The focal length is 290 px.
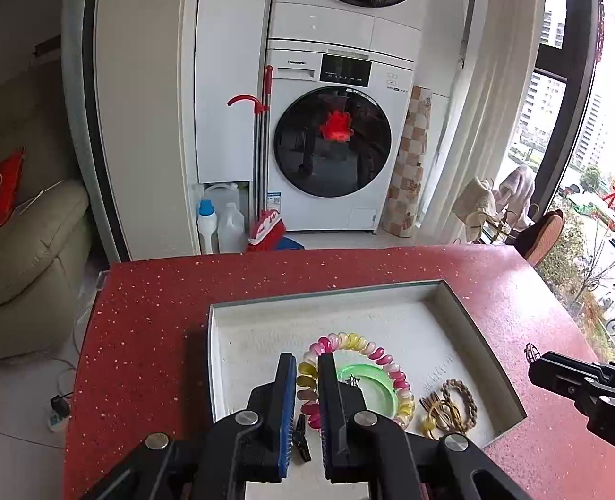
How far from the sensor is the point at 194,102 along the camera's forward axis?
3.164 ft

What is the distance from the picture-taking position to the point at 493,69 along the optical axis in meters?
0.823

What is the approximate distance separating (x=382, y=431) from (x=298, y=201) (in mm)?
1262

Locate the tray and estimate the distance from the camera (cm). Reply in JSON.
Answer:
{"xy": [221, 365], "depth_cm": 26.8}

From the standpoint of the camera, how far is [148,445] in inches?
2.17

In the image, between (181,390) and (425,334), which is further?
(425,334)

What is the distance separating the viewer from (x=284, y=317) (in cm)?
31.9

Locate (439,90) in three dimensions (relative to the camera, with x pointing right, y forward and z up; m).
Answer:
(0.668, 1.231, 0.842)

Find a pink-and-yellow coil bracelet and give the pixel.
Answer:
(351, 341)

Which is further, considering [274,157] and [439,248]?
[274,157]

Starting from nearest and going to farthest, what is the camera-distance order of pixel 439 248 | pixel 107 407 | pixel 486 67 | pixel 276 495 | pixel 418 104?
pixel 276 495 < pixel 107 407 < pixel 439 248 < pixel 486 67 < pixel 418 104

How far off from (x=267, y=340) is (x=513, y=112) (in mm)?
1176

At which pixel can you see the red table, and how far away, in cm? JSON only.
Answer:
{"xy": [153, 341], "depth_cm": 28.2}

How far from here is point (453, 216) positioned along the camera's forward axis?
1228 millimetres

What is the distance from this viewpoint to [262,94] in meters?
0.860

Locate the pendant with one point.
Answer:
(532,352)

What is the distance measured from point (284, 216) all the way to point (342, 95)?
60.3cm

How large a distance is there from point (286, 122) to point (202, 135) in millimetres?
336

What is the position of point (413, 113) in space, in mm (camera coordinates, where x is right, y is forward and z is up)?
(482, 1185, 646)

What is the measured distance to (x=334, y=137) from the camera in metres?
1.140

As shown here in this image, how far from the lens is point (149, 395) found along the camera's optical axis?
0.757 feet
